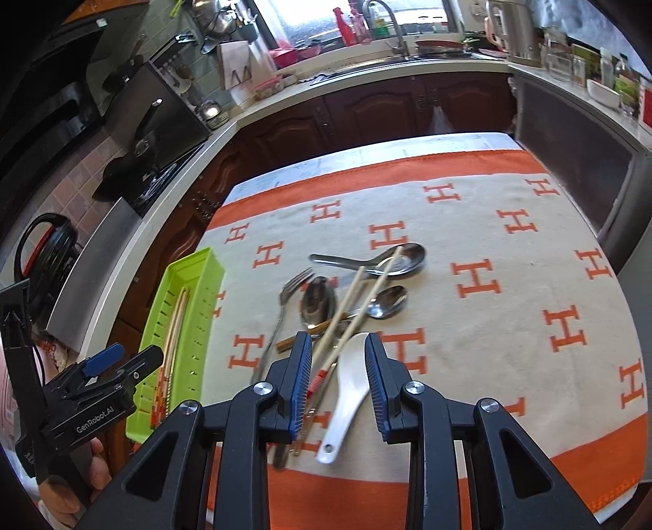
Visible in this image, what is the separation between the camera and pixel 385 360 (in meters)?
0.098

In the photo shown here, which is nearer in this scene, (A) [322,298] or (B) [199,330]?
(A) [322,298]

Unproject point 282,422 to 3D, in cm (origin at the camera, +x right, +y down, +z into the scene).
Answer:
(-1.7, 4.5, 6.8)

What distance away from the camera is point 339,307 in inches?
10.51

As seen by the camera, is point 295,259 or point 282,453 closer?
point 282,453

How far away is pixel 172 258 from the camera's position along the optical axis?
1.710ft

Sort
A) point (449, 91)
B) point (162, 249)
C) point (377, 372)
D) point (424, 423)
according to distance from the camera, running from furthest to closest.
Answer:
point (449, 91) > point (162, 249) > point (377, 372) > point (424, 423)

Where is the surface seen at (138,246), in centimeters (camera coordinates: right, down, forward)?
(-42.2, -7.2, 40.1)

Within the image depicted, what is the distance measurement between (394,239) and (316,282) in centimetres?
11.0

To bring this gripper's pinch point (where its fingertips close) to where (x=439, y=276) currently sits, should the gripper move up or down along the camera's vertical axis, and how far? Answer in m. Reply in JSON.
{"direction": "up", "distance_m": 0.040}

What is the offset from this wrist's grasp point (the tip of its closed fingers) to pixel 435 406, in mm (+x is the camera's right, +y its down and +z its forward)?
(30, 4, -61)

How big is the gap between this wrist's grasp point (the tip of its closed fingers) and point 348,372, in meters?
0.098

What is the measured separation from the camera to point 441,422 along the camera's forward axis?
0.061 m

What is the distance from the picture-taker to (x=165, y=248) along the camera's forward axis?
49.7 cm

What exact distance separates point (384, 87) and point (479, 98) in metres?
0.364

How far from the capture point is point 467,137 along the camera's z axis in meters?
0.400

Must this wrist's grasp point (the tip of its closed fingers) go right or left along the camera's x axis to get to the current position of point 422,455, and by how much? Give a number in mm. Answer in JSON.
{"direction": "right", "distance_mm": 21}

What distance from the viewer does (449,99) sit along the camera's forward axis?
2.183 ft

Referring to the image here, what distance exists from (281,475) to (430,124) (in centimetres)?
104.3

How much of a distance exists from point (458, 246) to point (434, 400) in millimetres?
231

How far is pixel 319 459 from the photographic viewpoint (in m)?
0.151

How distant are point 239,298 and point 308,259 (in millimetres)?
109

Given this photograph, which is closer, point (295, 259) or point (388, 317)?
point (388, 317)

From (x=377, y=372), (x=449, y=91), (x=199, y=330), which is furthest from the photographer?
(x=449, y=91)

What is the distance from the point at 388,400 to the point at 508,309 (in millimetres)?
195

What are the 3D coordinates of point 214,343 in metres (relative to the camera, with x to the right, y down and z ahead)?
(-0.162, 0.084, 0.294)

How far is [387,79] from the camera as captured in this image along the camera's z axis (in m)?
0.642
